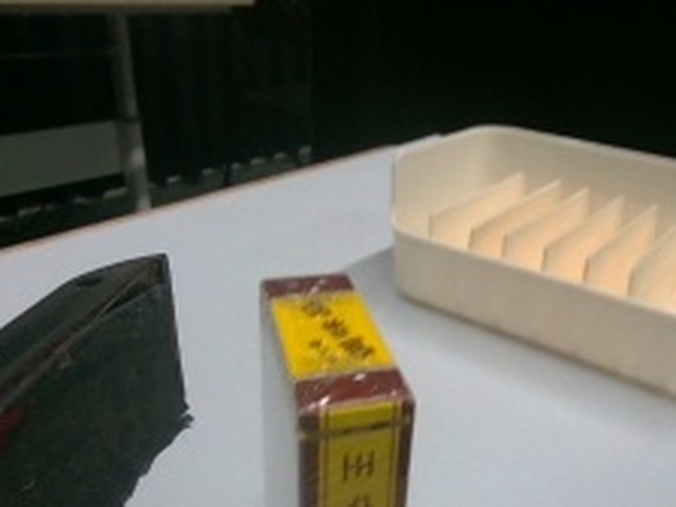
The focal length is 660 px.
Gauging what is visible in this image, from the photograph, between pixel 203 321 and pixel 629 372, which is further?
pixel 203 321

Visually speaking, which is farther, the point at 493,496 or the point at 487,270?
the point at 487,270

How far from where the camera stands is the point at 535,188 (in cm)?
48.0

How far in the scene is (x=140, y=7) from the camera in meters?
1.56

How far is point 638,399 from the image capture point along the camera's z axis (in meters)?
0.33

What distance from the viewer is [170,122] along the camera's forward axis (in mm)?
2746

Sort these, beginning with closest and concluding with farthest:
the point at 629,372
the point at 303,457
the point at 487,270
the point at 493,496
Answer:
1. the point at 303,457
2. the point at 493,496
3. the point at 629,372
4. the point at 487,270

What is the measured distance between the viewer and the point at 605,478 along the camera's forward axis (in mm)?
274

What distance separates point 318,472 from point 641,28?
1071 mm

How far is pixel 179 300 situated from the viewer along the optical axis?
43.1cm

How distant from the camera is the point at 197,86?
2734 millimetres

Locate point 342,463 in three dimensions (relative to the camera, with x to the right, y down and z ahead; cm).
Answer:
(0.1, 4.2, 13.1)

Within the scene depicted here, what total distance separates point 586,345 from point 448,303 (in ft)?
0.30

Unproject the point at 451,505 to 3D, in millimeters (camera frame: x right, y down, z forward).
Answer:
(47, 104, 263)

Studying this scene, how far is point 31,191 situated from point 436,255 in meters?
2.31

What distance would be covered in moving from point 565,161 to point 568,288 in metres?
0.16

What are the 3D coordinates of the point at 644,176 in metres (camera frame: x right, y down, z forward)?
(0.209, -0.053, 0.423)

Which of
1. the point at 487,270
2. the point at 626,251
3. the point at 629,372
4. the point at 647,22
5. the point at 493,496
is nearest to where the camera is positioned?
the point at 493,496

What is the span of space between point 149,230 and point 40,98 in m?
2.09

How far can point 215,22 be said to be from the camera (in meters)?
2.67

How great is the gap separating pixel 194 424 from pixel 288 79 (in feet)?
8.77

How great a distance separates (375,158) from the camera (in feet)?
2.49
